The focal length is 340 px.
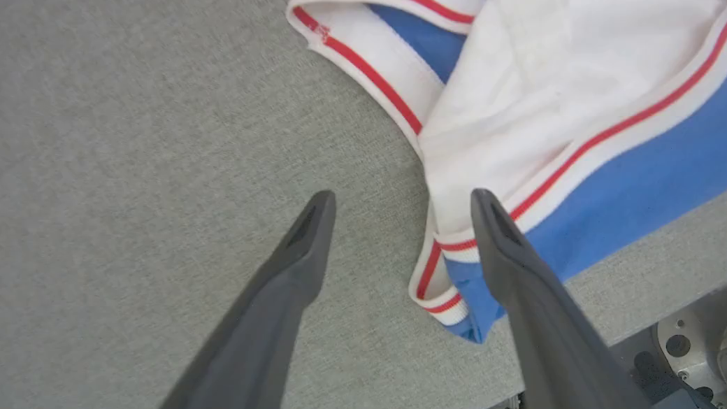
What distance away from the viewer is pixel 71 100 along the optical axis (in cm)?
16.4

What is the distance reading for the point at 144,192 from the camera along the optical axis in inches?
6.65

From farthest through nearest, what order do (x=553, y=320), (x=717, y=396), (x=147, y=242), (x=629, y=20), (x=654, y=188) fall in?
(x=717, y=396), (x=147, y=242), (x=654, y=188), (x=629, y=20), (x=553, y=320)

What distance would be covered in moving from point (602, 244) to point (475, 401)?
0.349 ft

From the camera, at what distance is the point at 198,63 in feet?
0.507

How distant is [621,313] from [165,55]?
0.843 feet

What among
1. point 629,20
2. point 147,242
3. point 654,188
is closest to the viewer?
point 629,20

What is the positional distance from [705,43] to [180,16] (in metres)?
0.221

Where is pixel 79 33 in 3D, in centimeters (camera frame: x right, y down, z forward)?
(-13.3, -8.0, 15.8)

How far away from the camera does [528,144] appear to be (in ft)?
0.417

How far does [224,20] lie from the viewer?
0.150m

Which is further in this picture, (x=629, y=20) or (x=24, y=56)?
(x=24, y=56)

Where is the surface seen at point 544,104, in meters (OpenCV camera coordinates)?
(0.070, -0.039, 0.125)

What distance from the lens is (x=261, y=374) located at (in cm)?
6.6

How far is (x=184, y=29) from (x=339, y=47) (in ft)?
0.233

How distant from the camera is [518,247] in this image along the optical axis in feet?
0.262

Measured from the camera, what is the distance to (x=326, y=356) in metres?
0.182

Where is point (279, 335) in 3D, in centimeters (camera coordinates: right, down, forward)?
(-1.7, 2.7, 7.4)

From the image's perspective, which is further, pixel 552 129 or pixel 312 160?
pixel 312 160

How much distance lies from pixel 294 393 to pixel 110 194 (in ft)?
0.447

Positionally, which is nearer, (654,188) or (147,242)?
(654,188)

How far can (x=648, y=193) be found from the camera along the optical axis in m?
0.145

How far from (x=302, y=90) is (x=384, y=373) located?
0.148 meters
